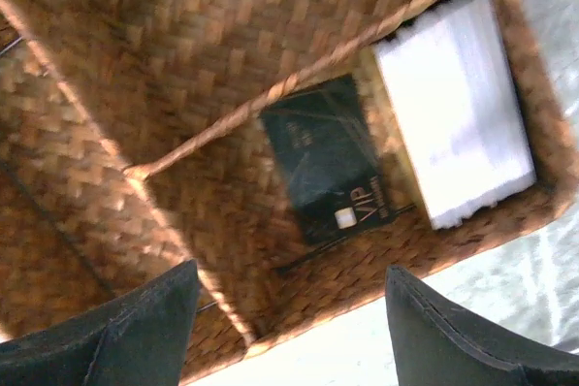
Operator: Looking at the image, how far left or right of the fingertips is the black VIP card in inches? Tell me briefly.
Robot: My estimate is 0.5 in to the right.
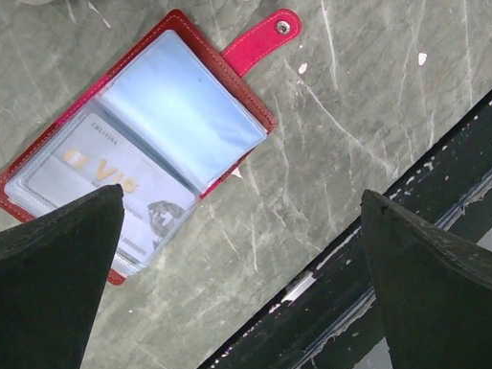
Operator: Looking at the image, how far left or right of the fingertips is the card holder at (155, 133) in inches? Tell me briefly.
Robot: My estimate is 2.3 in to the left.
